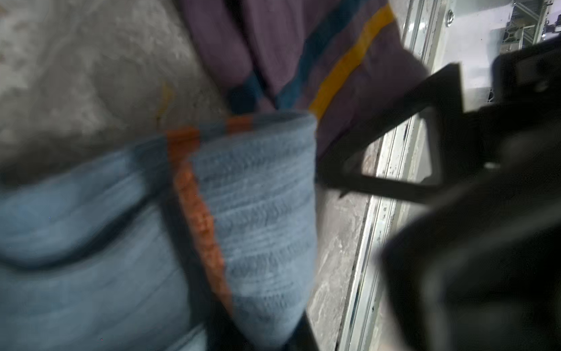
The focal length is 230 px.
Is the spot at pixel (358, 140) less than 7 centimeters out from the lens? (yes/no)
No
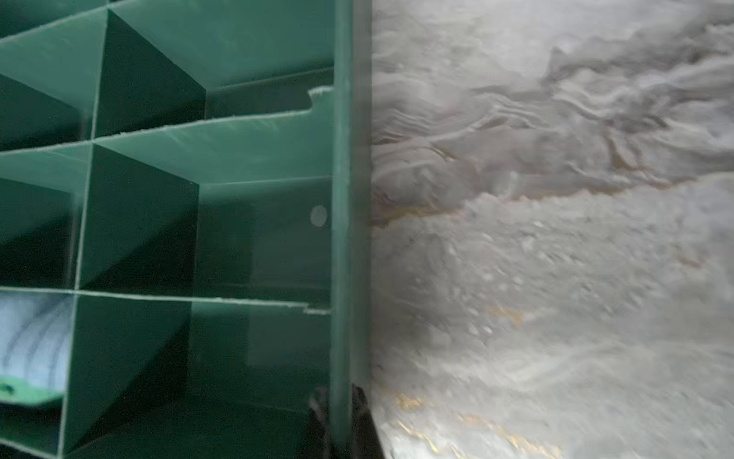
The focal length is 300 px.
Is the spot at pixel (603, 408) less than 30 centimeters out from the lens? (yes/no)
Yes
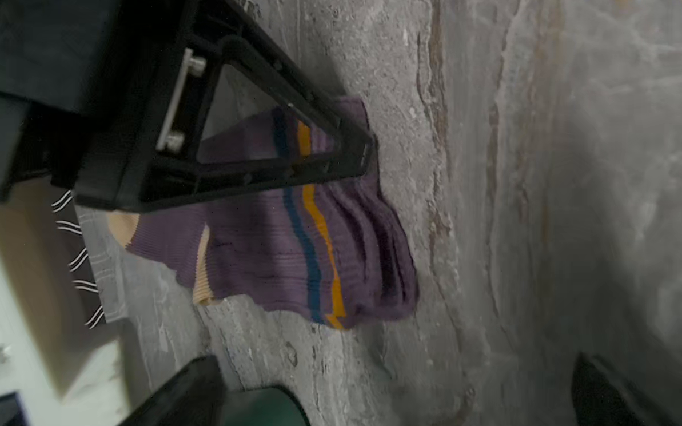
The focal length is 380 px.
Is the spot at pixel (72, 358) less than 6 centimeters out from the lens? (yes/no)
No
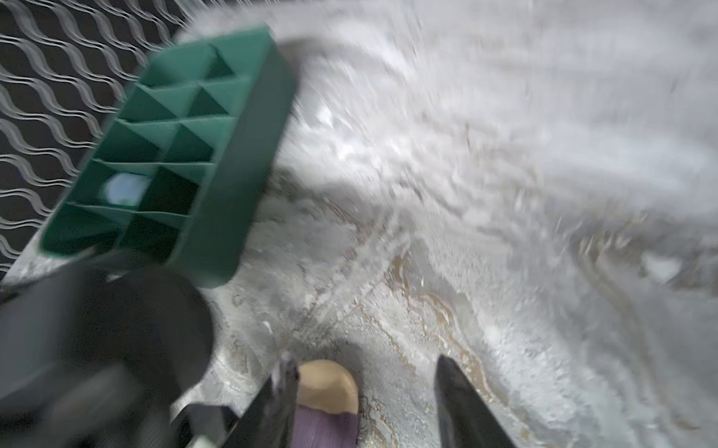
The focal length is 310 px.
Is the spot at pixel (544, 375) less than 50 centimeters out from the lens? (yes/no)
Yes
